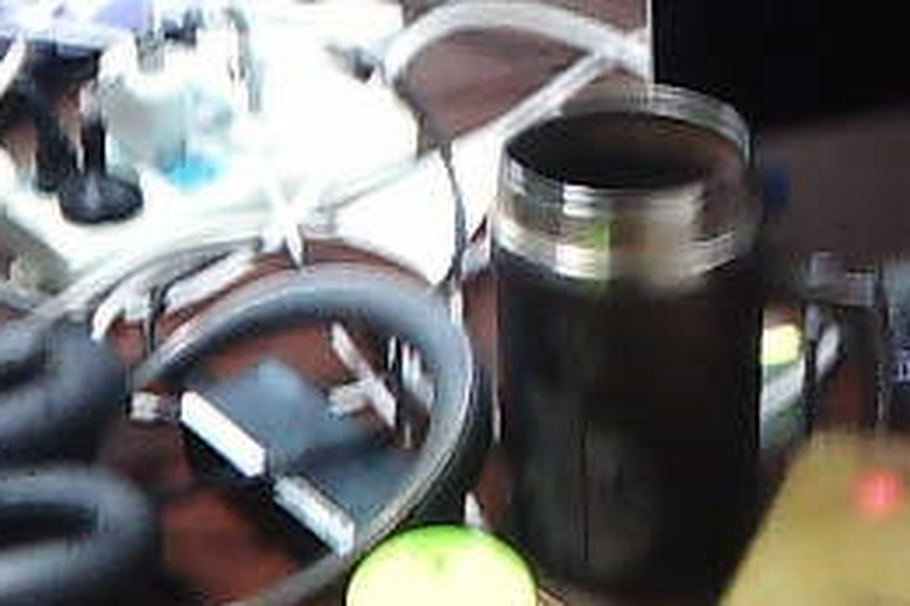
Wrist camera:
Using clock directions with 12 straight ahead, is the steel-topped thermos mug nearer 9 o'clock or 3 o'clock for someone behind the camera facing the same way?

3 o'clock.

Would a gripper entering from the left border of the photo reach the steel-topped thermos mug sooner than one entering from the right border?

No.

